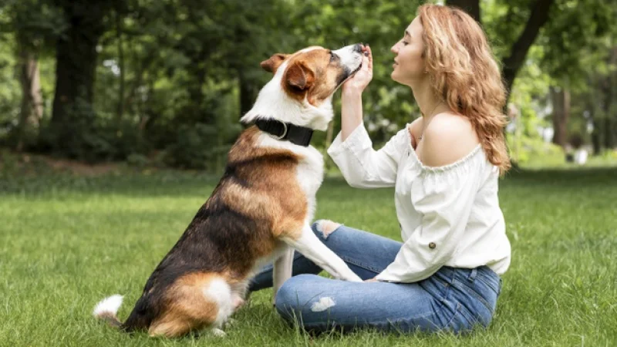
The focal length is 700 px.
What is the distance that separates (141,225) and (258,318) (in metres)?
5.11

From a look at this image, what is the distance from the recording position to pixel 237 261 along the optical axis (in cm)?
380

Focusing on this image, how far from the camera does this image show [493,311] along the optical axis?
3.72 m

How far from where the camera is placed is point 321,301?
3551 millimetres

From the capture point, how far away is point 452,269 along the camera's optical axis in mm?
3561

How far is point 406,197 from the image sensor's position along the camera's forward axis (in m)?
3.63

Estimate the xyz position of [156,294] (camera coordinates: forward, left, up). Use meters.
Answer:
(3.64, 0.78, -0.63)

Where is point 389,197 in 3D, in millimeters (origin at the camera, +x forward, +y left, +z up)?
(12969, -1483, -447)

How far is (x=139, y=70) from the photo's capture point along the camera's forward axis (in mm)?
21125

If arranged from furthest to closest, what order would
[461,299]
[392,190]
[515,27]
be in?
[515,27], [392,190], [461,299]

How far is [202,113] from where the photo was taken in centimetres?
2081

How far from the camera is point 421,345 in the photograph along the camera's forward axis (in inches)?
133

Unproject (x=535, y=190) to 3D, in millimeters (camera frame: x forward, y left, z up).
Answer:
(13734, -4428, -338)

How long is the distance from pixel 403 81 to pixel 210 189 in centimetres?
1127

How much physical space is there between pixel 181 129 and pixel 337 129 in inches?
218

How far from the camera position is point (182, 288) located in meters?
3.60

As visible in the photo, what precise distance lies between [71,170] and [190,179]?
9.78 ft

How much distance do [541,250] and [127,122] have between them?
15.7 m

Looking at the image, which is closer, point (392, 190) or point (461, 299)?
point (461, 299)

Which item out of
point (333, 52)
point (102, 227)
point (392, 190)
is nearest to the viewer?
point (333, 52)

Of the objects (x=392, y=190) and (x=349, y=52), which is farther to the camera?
(x=392, y=190)

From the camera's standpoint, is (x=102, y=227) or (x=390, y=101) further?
(x=390, y=101)

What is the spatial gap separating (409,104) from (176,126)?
26.1 feet
